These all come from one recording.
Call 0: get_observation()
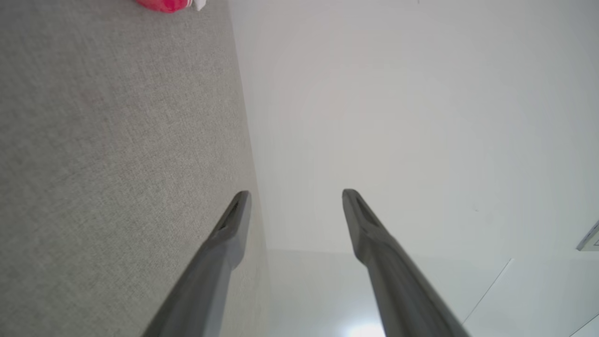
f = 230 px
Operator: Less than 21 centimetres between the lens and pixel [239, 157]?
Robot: no
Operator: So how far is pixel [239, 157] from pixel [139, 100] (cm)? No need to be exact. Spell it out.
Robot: eighteen centimetres
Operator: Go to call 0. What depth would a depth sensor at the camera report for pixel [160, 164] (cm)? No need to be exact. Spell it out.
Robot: seventeen centimetres
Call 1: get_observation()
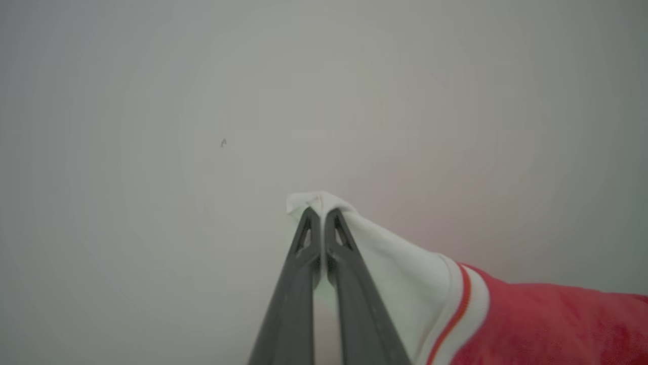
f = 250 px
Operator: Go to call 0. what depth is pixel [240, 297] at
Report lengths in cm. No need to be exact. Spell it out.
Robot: thirty-three centimetres
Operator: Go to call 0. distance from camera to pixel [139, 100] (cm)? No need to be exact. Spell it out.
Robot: fifteen centimetres
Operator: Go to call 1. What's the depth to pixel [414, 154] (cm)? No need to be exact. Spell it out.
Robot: twenty-four centimetres
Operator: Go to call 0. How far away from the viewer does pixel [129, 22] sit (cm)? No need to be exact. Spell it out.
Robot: fourteen centimetres
